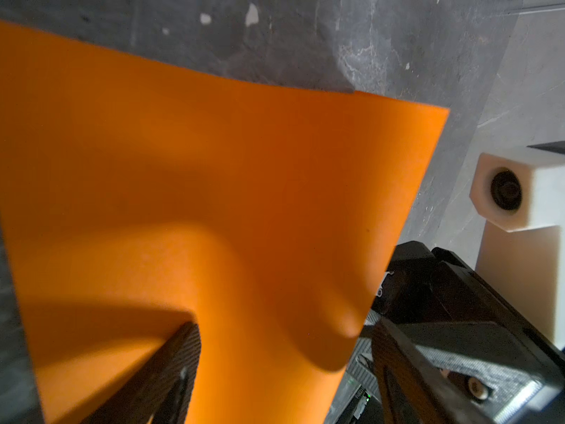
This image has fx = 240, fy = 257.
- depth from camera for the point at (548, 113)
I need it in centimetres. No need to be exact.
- The camera is 47 cm from the point at (548, 113).
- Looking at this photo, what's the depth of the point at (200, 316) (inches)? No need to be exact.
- The depth is 3 in.
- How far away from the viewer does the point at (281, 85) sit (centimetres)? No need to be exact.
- 9 cm, roughly.
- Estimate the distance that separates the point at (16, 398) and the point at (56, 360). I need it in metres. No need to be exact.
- approx 0.01 m
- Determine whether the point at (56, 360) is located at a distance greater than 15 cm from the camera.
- no
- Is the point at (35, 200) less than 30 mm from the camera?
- no
